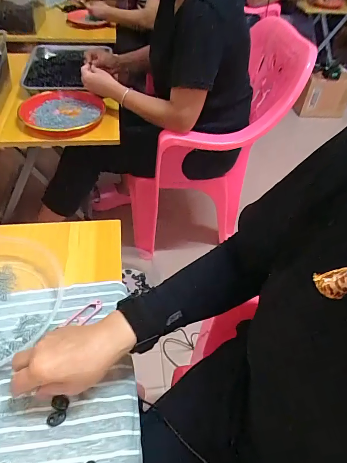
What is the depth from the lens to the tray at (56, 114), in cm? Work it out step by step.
Opposite edges: (17, 112), (105, 112)
True span across the view ~ 23.3 cm
Apparent span = 105 - 17 = 88 px
Focal length ~ 340 px
Distance from the camera = focal length * true span / apparent span = 340 * 23.3 / 88 = 90.0 cm
